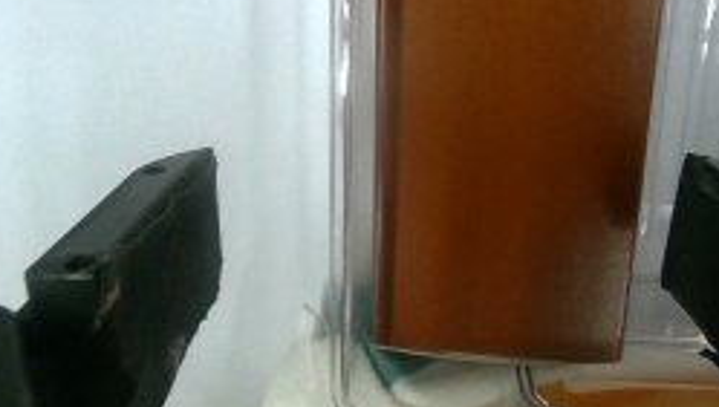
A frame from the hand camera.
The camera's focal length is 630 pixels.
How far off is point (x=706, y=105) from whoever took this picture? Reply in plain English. From where the picture was taken, point (x=706, y=105) is about 6.5 inches away.
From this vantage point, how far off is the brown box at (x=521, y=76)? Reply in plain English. The distance between the lens and the brown box at (x=521, y=76) is 4.8 inches.
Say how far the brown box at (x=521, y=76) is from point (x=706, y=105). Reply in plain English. The real-world distance between the brown box at (x=521, y=76) and point (x=706, y=105) is approximately 3.0 inches.
